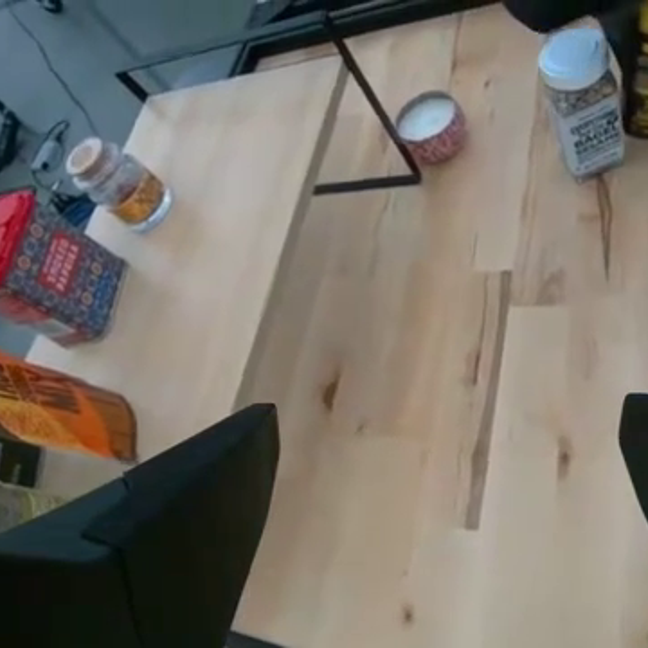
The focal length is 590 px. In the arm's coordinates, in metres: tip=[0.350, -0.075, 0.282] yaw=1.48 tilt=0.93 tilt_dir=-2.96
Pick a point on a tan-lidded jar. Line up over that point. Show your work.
Tan-lidded jar: pixel (112, 177)
Spot straight below the gripper: (584, 593)
Gap right in the image: about -0.245 m
Gap up in the image: about 0.242 m
Image right, in the arm's axes = (cos(yaw), sin(yaw)) = (cos(1.48), sin(1.48)) = (0.091, 0.996)
Image up, in the arm's axes = (-sin(yaw), cos(yaw)) = (-0.996, 0.091)
Move = gap right * image right + gap up * image up = -0.245 * (0.091, 0.996) + 0.242 * (-0.996, 0.091) = (-0.263, -0.222) m
Goal = tip + move = (0.350, -0.075) + (-0.263, -0.222) = (0.087, -0.297) m
Distance to move = sqrt((-0.263)^2 + (-0.222)^2) = 0.344 m
Lined up before the move (within 0.02 m)? 0.344 >= 0.02, so no
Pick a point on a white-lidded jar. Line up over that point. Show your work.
White-lidded jar: pixel (584, 99)
Spot straight below the gripper: (584, 593)
Gap right in the image: about 0.055 m
Gap up in the image: about 0.295 m
Image right, in the arm's axes = (cos(yaw), sin(yaw)) = (cos(1.48), sin(1.48)) = (0.091, 0.996)
Image up, in the arm's axes = (-sin(yaw), cos(yaw)) = (-0.996, 0.091)
Move = gap right * image right + gap up * image up = 0.055 * (0.091, 0.996) + 0.295 * (-0.996, 0.091) = (-0.289, 0.082) m
Goal = tip + move = (0.350, -0.075) + (-0.289, 0.082) = (0.061, 0.007) m
Distance to move = sqrt((-0.289)^2 + 0.082^2) = 0.300 m
Lined up before the move (within 0.02 m)? 0.300 >= 0.02, so no
